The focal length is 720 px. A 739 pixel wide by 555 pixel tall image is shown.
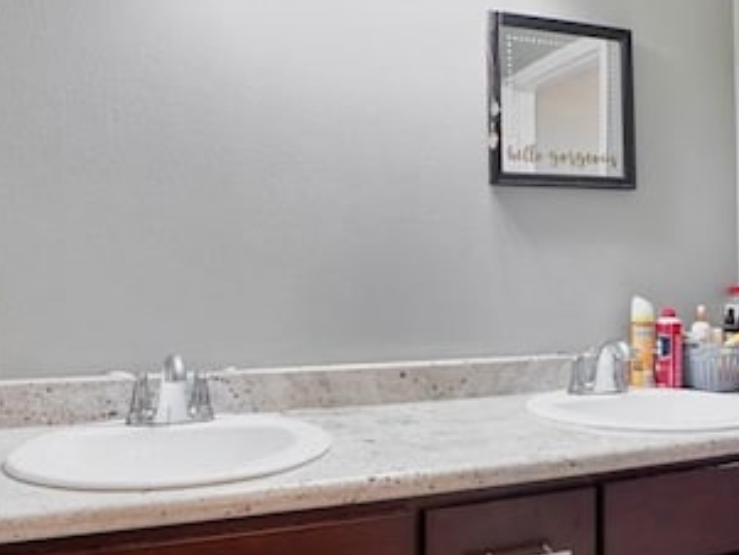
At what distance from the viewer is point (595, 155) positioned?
1.73 meters

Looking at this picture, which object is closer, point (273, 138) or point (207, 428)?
point (207, 428)

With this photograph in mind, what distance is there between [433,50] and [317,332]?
2.23 ft

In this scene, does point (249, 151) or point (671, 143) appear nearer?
point (249, 151)

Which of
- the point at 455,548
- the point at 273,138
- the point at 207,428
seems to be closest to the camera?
the point at 455,548

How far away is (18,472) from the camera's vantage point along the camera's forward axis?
39.0 inches

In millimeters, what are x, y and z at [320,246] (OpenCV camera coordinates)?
(-93, -63, 1530)

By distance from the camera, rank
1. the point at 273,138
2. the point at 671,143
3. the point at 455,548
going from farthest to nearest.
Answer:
the point at 671,143
the point at 273,138
the point at 455,548

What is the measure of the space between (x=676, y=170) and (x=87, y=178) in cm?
138

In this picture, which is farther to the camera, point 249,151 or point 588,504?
point 249,151

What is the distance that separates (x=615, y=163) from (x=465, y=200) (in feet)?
1.38

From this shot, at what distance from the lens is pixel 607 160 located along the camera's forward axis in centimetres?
174

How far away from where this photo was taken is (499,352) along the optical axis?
1642 millimetres

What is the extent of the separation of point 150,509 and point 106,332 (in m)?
0.61

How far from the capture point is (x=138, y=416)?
1.30 meters

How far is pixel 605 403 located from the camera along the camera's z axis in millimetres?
1502

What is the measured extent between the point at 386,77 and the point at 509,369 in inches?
27.7

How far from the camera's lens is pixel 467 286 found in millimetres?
1627

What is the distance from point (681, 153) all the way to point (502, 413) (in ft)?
3.01

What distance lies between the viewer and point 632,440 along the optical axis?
111 cm

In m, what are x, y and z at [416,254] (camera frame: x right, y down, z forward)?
(0.11, -0.05, 1.59)

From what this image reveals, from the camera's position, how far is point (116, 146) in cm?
143

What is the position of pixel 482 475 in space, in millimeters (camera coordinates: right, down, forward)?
(161, 276, 989)
